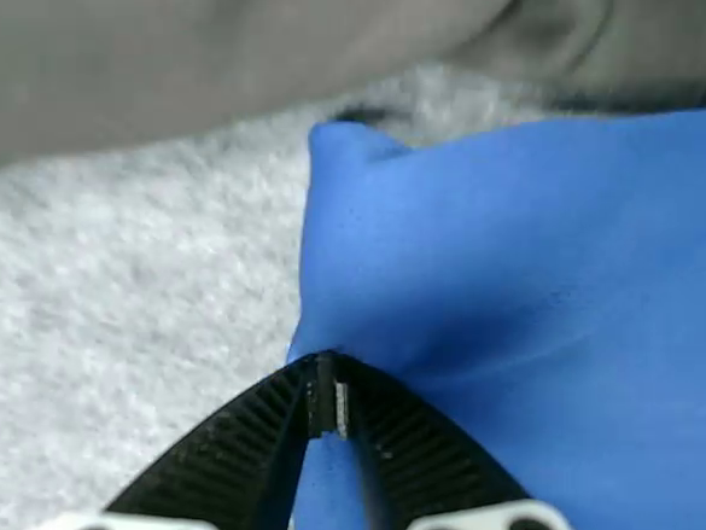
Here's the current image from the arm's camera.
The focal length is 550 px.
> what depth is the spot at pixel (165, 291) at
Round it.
12 centimeters
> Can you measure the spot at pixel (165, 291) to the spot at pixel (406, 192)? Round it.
6 centimeters
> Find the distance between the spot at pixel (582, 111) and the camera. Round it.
11 centimeters
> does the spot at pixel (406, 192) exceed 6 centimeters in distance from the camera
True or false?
True
